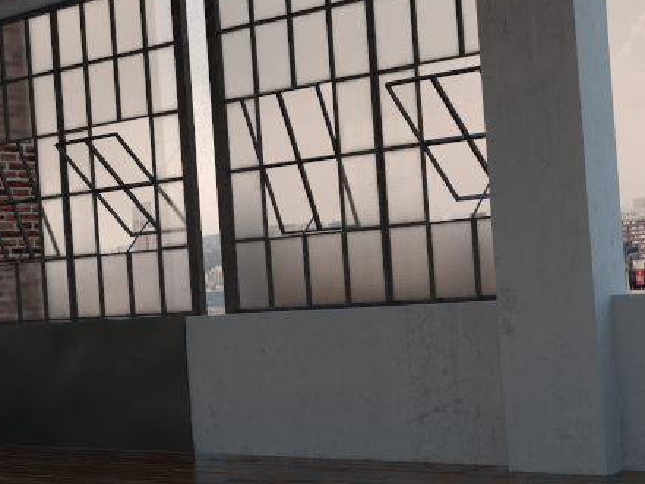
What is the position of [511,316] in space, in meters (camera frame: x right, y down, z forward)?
(0.98, 0.39, 6.71)

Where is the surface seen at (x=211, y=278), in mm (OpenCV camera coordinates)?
(-3602, 1191, 42048)

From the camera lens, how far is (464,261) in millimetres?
7261

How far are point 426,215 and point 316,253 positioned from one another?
848 millimetres

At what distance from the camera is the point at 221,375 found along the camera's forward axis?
8.25 metres

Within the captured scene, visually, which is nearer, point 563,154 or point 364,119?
point 563,154

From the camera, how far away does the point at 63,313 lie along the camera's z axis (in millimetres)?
9417

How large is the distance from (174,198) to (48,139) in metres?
1.36

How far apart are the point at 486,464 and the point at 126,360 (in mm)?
2854

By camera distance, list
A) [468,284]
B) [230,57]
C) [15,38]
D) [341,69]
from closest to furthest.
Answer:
[468,284], [341,69], [230,57], [15,38]

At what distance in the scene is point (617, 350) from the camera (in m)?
6.53

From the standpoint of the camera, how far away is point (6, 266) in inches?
386

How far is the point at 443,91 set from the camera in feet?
23.1

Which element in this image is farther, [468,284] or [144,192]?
[144,192]

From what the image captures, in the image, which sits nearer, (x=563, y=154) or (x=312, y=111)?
(x=563, y=154)

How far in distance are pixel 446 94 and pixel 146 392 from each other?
3049mm

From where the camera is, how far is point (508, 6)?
6.68 m

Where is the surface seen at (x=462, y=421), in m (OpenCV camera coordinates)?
(0.77, 0.99, 7.12)

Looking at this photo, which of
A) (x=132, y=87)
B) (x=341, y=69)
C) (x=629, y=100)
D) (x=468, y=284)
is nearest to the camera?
(x=468, y=284)

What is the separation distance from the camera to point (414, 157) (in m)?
7.46

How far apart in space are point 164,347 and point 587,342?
316 centimetres

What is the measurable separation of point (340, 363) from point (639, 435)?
1918mm

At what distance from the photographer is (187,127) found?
28.0 ft
